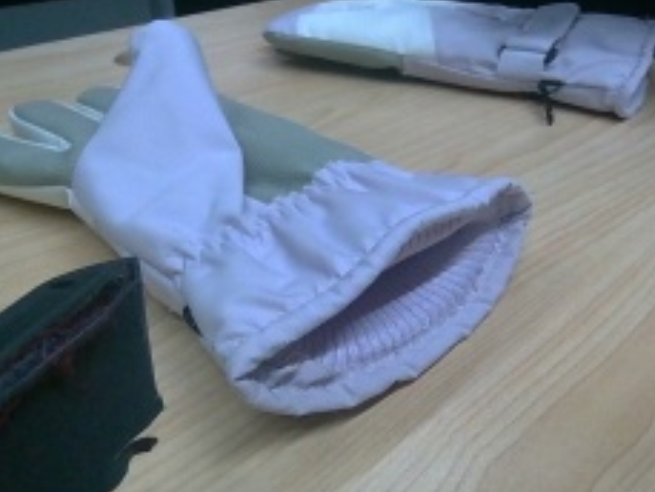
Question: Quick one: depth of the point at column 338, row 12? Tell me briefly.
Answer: Roughly 39.4 cm.

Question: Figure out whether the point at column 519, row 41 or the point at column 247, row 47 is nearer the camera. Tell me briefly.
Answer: The point at column 519, row 41 is closer.

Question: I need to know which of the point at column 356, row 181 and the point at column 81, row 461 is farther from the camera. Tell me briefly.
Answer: The point at column 356, row 181 is deeper.

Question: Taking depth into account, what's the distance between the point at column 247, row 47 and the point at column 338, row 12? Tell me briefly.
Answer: Just about 9.2 cm.

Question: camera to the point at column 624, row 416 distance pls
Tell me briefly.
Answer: Around 15.7 cm.

